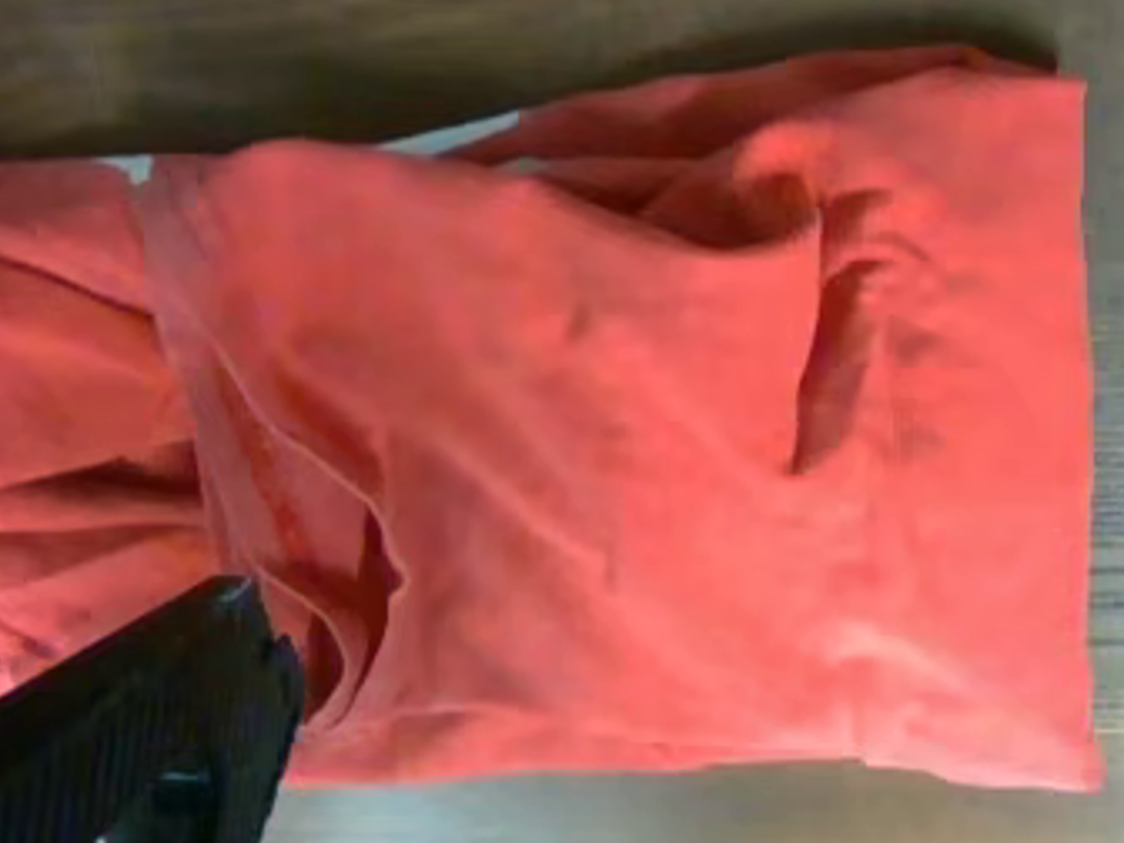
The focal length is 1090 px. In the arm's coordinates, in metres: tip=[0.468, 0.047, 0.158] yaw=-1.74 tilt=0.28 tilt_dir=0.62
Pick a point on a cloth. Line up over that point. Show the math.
Cloth: pixel (603, 393)
Spot straight below the gripper: (859, 398)
Error right in the picture: about -0.052 m
Error up in the picture: about 0.001 m
Picture right, in the arm's axes = (cos(yaw), sin(yaw)) = (cos(-1.74), sin(-1.74)) = (-0.168, -0.986)
Picture up, in the arm's axes = (-sin(yaw), cos(yaw)) = (0.986, -0.168)
Move = error right * picture right + error up * picture up = -0.052 * (-0.168, -0.986) + 0.001 * (0.986, -0.168) = (0.010, 0.051) m
Goal = tip + move = (0.468, 0.047) + (0.010, 0.051) = (0.478, 0.098) m
Distance to move = sqrt(0.010^2 + 0.051^2) = 0.052 m
Lined up before the move (within 0.02 m)? 0.052 >= 0.02, so no
